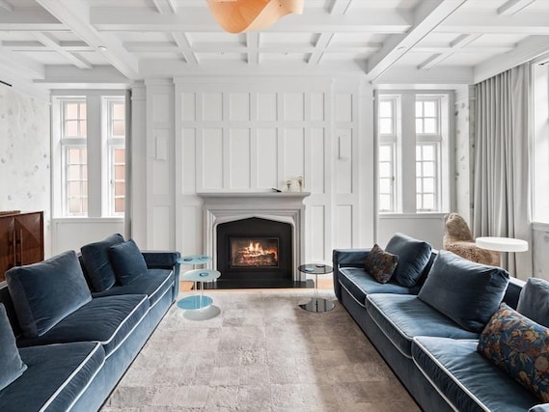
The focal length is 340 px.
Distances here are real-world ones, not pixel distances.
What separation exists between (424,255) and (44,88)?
5.80 meters

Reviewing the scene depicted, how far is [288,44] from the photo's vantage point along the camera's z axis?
171 inches

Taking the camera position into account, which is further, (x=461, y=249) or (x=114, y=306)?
(x=461, y=249)

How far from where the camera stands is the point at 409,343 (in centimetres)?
209

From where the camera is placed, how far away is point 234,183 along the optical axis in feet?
16.4

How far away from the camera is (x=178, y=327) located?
3155 millimetres

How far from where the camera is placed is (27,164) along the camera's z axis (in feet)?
16.0

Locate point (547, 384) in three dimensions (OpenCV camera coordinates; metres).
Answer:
(1.11, 0.73, 1.43)

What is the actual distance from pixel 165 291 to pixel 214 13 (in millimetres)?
2496

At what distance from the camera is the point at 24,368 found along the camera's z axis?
64.6 inches

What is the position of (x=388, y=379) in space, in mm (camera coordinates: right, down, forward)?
(762, 1166, 2321)

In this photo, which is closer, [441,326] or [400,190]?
[441,326]

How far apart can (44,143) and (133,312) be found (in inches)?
166

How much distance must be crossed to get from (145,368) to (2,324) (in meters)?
1.09

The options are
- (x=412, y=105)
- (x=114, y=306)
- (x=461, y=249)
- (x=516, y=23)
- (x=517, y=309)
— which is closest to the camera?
(x=517, y=309)

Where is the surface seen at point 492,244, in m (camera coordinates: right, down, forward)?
(2.53, 0.45, 4.06)

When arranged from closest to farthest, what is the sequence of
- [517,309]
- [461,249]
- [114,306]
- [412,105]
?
[517,309] → [114,306] → [461,249] → [412,105]

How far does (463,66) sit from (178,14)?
4.20m

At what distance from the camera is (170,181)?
5.02 metres

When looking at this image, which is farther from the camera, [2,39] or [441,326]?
[2,39]

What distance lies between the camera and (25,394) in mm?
1450

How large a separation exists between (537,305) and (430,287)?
2.69 ft

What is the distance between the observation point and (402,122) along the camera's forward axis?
223 inches
